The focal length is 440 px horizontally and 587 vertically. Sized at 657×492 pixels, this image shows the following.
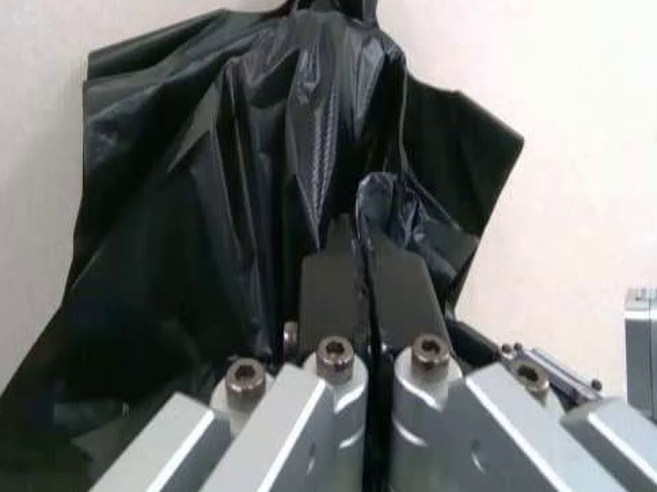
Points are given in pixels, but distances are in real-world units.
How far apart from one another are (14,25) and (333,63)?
0.192 m

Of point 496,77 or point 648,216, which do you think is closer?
point 496,77

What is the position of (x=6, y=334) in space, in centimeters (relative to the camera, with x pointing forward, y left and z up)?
(27.1, 20.5, -4.2)

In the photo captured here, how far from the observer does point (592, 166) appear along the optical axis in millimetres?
520

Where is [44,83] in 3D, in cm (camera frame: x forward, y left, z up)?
(24.6, 16.4, 7.0)

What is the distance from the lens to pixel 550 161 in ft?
1.579

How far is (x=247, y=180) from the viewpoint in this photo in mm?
151

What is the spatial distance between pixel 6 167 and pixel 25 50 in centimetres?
5.2

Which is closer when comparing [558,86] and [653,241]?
[558,86]

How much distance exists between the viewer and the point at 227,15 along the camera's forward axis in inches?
10.88

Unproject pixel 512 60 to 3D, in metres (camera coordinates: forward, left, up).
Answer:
(0.416, -0.172, 0.131)

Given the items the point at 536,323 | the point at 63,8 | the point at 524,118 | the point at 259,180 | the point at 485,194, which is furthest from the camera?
the point at 536,323

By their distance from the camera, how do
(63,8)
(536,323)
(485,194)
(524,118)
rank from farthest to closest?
(536,323) > (524,118) > (485,194) > (63,8)

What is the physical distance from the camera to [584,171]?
1.688 feet

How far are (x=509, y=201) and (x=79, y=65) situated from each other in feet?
1.317

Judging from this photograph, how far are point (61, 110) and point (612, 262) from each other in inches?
25.20

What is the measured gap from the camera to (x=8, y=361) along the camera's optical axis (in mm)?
276

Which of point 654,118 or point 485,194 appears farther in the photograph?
point 654,118

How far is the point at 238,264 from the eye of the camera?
15.0 cm

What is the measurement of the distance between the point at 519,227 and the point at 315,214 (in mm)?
401

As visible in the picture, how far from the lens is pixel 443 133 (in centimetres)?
32.9

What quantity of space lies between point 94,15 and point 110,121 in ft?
0.283

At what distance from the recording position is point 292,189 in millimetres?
144
